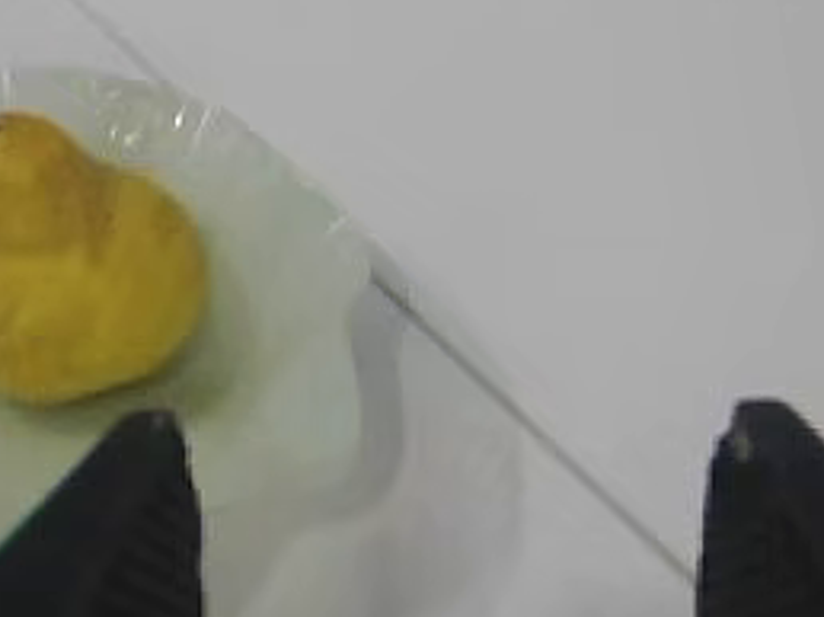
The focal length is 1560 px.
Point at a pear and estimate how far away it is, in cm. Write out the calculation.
Position in the image: (62, 270)
Edges: (46, 406), (94, 155)
Size in the image = √((94 - 46)² + (406 - 155)²) = 256 px
Actual size ≈ 7.1 cm
Distance = focal length · actual size / size in the image = 1560 · 7.1 / 256 = 43.3 cm
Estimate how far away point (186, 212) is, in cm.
46.9
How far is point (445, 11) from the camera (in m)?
0.624
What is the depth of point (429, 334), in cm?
48.4
